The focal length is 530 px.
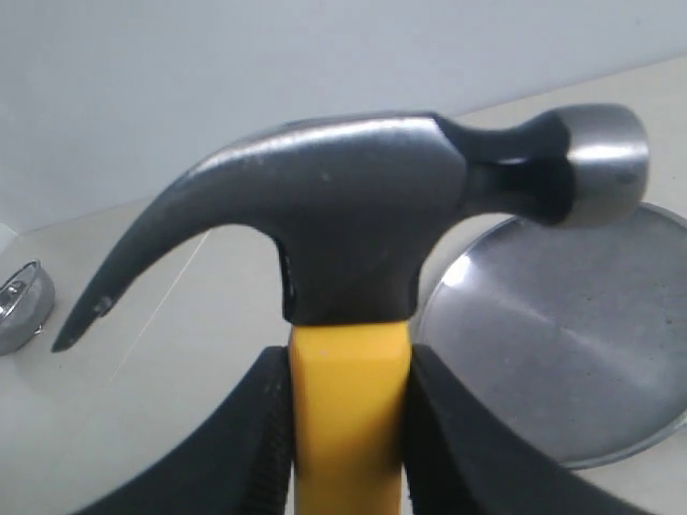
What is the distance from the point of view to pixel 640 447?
0.267 metres

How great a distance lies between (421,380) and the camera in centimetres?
9.8

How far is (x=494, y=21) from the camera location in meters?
0.484

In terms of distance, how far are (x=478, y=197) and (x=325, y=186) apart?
0.086 feet

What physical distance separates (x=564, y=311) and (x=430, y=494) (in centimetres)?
29.8

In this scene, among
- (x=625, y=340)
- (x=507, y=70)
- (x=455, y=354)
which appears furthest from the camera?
(x=507, y=70)

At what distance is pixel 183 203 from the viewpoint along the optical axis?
0.087m

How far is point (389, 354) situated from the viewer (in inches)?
3.85

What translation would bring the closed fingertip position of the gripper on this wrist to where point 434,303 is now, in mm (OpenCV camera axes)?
(71, 19, 294)

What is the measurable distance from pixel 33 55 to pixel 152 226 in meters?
0.906

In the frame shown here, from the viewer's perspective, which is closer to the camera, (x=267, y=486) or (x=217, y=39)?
(x=267, y=486)

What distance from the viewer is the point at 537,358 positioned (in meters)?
0.345

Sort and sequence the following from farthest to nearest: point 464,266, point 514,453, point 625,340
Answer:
point 464,266, point 625,340, point 514,453

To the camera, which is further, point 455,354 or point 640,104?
point 640,104

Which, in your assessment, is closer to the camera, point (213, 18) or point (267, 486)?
point (267, 486)

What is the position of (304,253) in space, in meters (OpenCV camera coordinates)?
(-0.006, 0.003, 0.091)

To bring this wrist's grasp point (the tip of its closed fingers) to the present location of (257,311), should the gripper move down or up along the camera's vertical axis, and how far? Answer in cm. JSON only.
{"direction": "down", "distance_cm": 5.1}

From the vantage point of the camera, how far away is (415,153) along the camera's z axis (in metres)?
0.085

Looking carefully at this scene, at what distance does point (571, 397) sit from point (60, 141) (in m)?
1.013

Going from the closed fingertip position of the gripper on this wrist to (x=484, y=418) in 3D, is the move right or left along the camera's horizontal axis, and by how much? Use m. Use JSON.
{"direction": "right", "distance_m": 0.021}

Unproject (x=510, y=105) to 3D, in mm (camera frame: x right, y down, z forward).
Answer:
(173, -133, 544)

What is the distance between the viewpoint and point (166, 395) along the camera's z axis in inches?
23.45

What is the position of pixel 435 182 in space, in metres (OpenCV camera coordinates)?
(0.015, -0.009, 0.087)

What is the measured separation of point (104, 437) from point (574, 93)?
62.7cm

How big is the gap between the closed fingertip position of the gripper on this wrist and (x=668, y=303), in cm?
27.4

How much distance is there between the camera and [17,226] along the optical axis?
1564 millimetres

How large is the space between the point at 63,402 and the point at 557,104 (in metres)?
0.735
